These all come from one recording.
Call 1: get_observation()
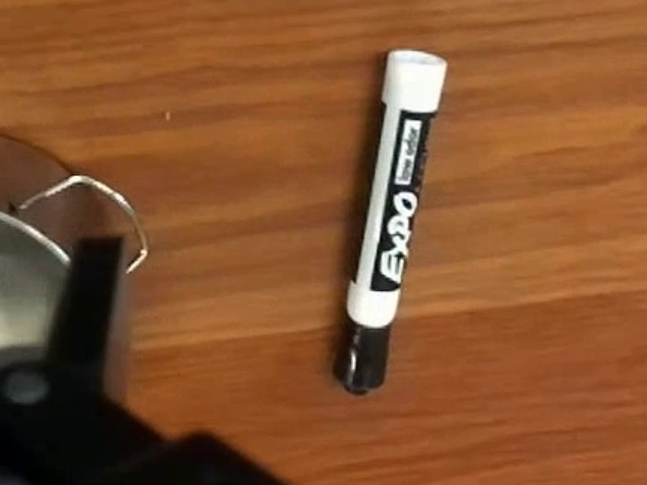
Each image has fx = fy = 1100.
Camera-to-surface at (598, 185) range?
38.6 cm

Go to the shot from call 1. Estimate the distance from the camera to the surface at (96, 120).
35.8 cm

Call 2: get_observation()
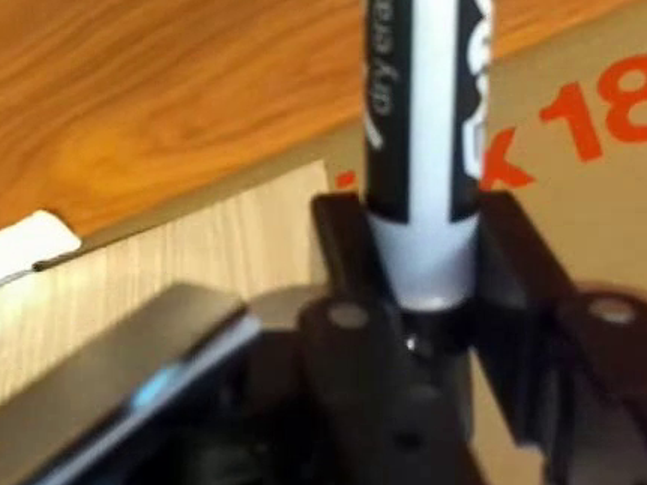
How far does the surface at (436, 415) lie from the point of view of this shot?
10.6 cm

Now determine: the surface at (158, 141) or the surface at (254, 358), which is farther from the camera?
The surface at (158, 141)

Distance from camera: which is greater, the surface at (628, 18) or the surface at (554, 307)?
The surface at (628, 18)

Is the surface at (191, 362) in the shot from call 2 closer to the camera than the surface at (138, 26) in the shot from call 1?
Yes

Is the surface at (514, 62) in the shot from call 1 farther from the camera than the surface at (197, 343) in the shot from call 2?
Yes

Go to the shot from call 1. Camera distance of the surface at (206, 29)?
34.9 cm

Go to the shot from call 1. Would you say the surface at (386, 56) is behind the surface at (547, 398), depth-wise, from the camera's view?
No

